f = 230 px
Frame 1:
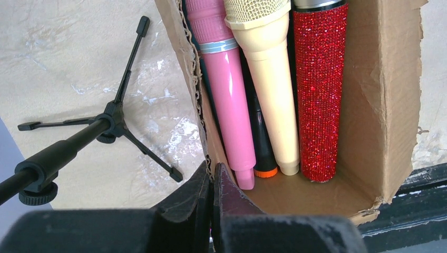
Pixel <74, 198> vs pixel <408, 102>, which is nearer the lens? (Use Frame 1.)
Pixel <74, 198> and pixel <408, 102> differ in depth, and the closer of them is pixel <408, 102>.
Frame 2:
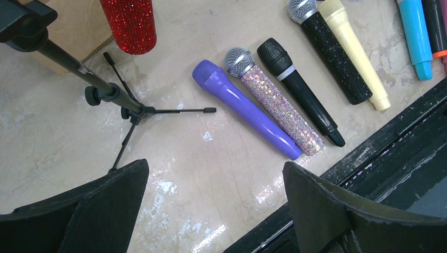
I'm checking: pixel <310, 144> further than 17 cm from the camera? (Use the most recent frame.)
yep
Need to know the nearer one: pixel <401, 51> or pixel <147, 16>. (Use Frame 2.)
Of pixel <401, 51> and pixel <147, 16>, the shallower in depth is pixel <147, 16>.
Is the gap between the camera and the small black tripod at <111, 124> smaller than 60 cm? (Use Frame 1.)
yep
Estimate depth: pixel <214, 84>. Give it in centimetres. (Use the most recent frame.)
From the lens, pixel <214, 84> is about 37.1 cm away.
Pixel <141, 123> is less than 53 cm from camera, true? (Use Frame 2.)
yep
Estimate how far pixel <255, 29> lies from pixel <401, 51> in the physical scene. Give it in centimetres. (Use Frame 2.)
Pixel <401, 51> and pixel <255, 29> are 31.3 cm apart.
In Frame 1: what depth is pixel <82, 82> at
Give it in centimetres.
By my estimate, pixel <82, 82> is 28.2 cm from the camera.
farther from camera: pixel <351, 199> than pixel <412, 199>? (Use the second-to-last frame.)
nope
